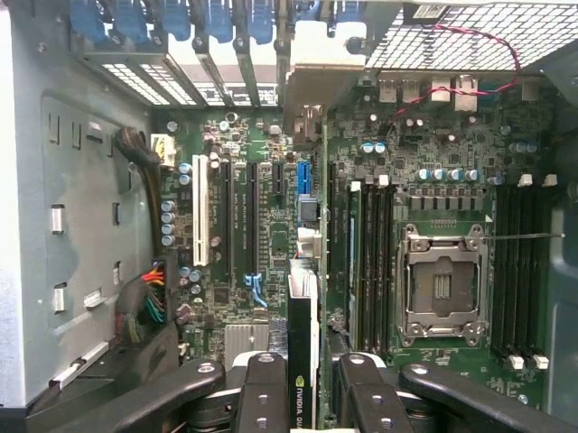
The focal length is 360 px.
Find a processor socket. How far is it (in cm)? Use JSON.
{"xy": [442, 286], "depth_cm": 29.3}
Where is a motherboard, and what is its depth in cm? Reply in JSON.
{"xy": [410, 207], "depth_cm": 28.6}
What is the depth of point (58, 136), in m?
0.169
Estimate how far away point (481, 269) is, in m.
0.293
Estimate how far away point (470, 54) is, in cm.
22.2
